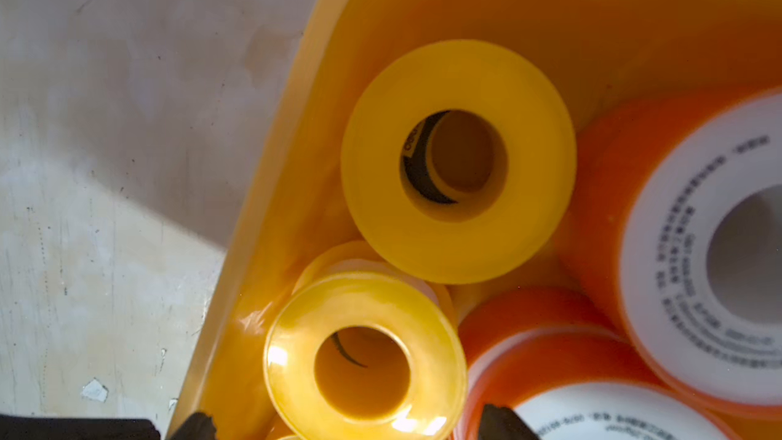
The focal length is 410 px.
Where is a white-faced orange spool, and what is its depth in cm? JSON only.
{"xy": [754, 235], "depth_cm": 10.5}
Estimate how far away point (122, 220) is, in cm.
18.0
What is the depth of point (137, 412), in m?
0.20
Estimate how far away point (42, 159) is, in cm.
18.1
